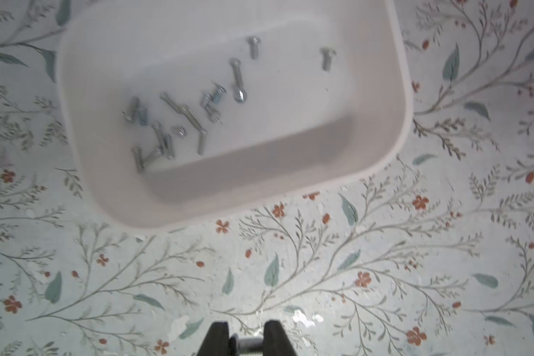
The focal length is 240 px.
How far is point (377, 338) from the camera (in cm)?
23.5
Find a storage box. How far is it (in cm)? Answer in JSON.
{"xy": [258, 166], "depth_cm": 23.1}
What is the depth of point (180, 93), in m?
0.23
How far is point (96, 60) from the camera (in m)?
0.20
